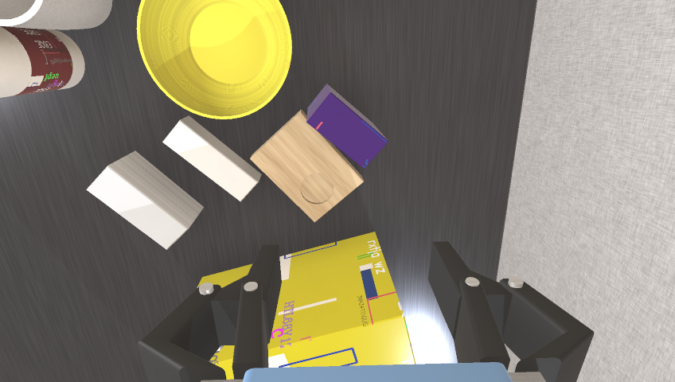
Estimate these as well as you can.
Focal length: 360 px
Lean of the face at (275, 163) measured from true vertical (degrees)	90
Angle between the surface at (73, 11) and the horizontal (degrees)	88
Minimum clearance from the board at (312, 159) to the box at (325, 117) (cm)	0.5
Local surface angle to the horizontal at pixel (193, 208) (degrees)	90
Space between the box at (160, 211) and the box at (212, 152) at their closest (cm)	3.2
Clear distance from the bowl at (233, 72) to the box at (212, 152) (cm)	2.0
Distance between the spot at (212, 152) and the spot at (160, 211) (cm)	6.0
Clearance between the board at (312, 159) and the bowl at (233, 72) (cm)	2.8
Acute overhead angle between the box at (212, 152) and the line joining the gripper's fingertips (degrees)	44
